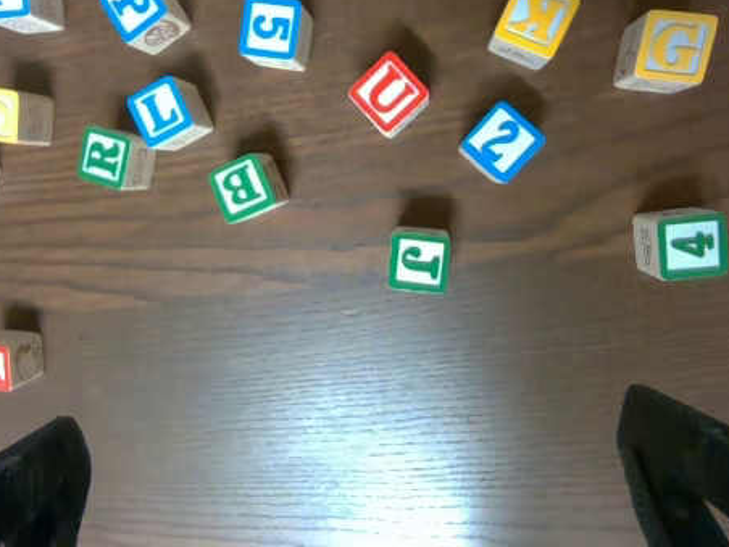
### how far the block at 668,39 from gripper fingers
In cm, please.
~24.7 cm

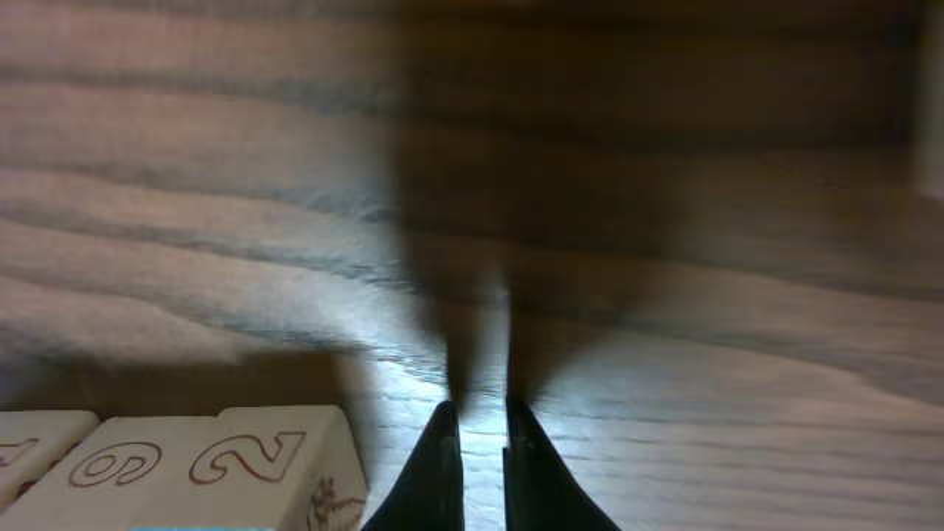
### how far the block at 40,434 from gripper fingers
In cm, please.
~9.4 cm

